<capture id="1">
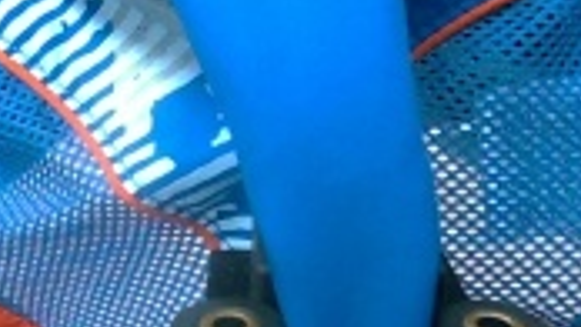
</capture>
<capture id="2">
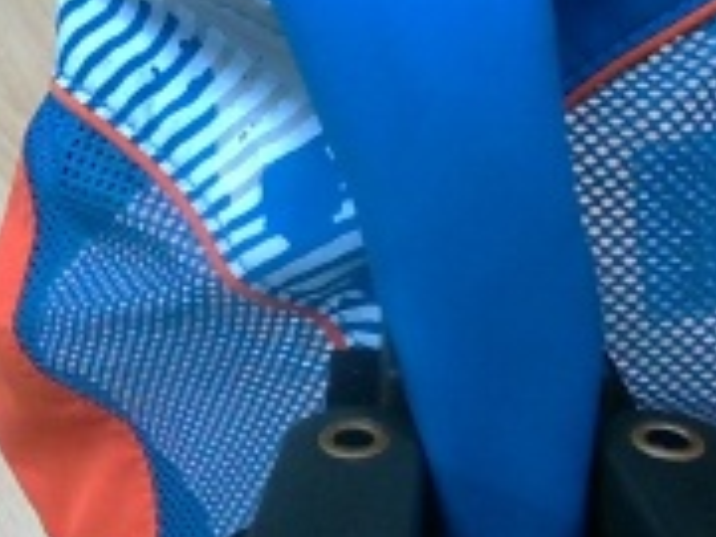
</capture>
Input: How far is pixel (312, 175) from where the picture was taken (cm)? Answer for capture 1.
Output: 7.9 cm.
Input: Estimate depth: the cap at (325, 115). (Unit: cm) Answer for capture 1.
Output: 7.9 cm.
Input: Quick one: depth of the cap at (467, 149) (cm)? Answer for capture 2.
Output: 7.8 cm.
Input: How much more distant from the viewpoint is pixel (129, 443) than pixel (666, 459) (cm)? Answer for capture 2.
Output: 5.6 cm.
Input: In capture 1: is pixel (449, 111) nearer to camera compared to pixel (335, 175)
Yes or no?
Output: No.
